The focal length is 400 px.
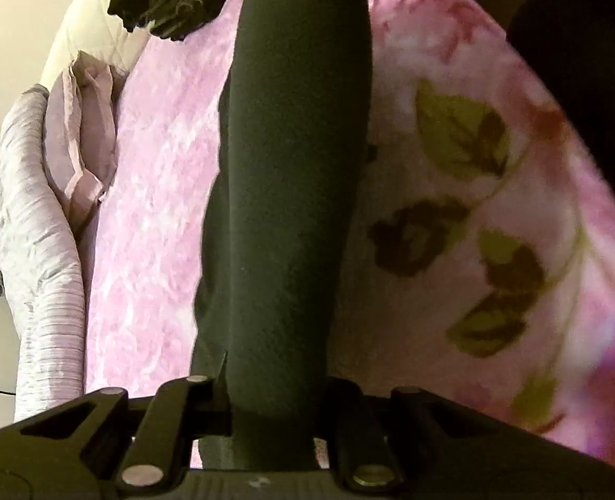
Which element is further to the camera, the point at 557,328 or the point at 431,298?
the point at 431,298

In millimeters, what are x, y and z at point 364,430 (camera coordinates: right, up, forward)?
(13, -37, 76)

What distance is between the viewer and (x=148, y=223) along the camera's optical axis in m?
0.545

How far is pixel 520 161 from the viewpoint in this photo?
158mm

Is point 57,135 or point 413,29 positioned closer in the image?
point 413,29

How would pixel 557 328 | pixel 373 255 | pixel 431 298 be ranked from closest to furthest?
1. pixel 557 328
2. pixel 431 298
3. pixel 373 255

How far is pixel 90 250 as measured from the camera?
0.827 meters

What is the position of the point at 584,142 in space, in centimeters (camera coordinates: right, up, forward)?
(12.1, 4.7, 13.6)

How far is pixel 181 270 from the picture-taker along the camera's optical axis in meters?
0.412

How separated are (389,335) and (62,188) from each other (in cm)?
88.8

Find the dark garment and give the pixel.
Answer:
(293, 184)

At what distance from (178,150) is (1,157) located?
0.727 meters

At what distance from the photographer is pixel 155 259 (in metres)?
0.493

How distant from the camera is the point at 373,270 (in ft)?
0.687

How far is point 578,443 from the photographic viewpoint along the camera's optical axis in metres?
0.109

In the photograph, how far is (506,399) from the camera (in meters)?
0.138

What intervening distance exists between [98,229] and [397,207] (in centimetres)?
80.1

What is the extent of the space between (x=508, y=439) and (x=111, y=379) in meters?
0.602
